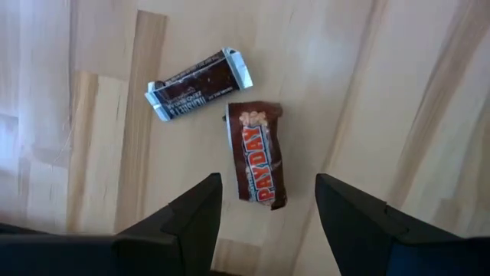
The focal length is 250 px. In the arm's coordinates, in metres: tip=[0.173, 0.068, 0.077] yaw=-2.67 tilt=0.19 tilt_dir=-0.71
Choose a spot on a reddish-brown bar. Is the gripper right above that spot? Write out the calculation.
Reddish-brown bar: pixel (260, 165)
Spot straight below the gripper: (269, 151)
Gap right in the picture ≈ -0.005 m
Gap up in the picture ≈ -0.011 m
Picture right, in the arm's axes = (cos(yaw), sin(yaw)) = (cos(-2.67), sin(-2.67)) = (-0.891, -0.454)
Picture up, in the arm's axes = (-sin(yaw), cos(yaw)) = (0.454, -0.891)
Move = gap right · picture right + gap up · picture up = -0.005 · (-0.891, -0.454) + (-0.011) · (0.454, -0.891) = (-0.001, 0.012) m
New position = tip + move = (0.173, 0.068) + (-0.001, 0.012) = (0.172, 0.080) m
Distance to move = √((-0.001)² + 0.012²) = 0.012 m
Lined up (within 0.02 m)? 0.012 < 0.02, so yes
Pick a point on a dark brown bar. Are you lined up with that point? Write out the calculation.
Dark brown bar: pixel (200, 84)
Spot straight below the gripper: (269, 151)
Gap right in the picture ≈ -0.048 m
Gap up in the picture ≈ 0.046 m
Picture right, in the arm's axes = (cos(yaw), sin(yaw)) = (cos(-2.67), sin(-2.67)) = (-0.891, -0.454)
Picture up, in the arm's axes = (-sin(yaw), cos(yaw)) = (0.454, -0.891)
Move = gap right · picture right + gap up · picture up = -0.048 · (-0.891, -0.454) + 0.046 · (0.454, -0.891) = (0.064, -0.019) m
New position = tip + move = (0.173, 0.068) + (0.064, -0.019) = (0.237, 0.049) m
Distance to move = √(0.064² + (-0.019)²) = 0.067 m
Lined up (within 0.02 m)? 0.067 ≥ 0.02, so no
